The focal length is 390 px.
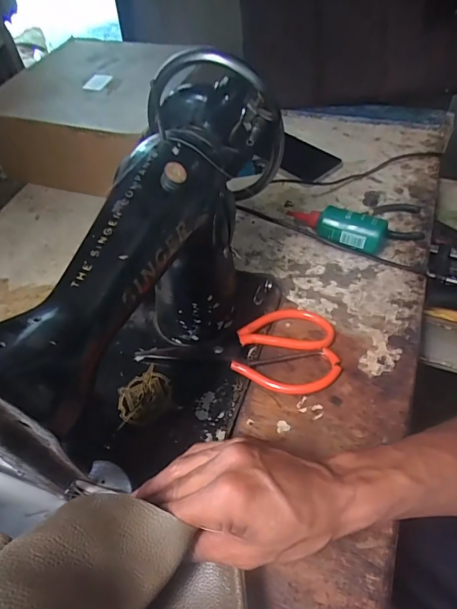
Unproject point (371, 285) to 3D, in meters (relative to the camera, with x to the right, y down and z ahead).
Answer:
(0.163, -0.018, 0.457)

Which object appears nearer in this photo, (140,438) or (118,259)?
(118,259)

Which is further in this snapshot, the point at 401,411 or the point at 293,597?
the point at 401,411

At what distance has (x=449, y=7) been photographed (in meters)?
0.589

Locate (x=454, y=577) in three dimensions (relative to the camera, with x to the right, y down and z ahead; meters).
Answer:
(0.245, 0.297, 0.386)

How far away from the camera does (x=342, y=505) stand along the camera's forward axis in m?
0.238

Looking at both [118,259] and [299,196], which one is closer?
[118,259]

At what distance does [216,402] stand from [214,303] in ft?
0.323

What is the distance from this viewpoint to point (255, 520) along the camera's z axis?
8.56 inches

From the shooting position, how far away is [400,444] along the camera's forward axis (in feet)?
0.900

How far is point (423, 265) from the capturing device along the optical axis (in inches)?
18.69

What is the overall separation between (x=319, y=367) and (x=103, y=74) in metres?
0.525

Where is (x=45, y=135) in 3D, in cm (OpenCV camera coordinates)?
(-24.0, -21.5, 55.6)

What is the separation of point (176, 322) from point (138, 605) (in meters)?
0.254

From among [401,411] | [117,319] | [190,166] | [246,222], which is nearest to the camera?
[117,319]

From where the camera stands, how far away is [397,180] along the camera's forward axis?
0.587 m

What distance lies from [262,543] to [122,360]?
0.244 m

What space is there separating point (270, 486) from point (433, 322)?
372mm

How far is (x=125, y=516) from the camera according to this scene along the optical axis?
223 mm

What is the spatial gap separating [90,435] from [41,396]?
176 mm

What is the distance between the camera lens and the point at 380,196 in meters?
0.555

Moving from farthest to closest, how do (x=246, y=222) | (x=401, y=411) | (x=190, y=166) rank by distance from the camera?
(x=246, y=222)
(x=401, y=411)
(x=190, y=166)

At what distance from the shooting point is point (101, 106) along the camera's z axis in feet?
1.868
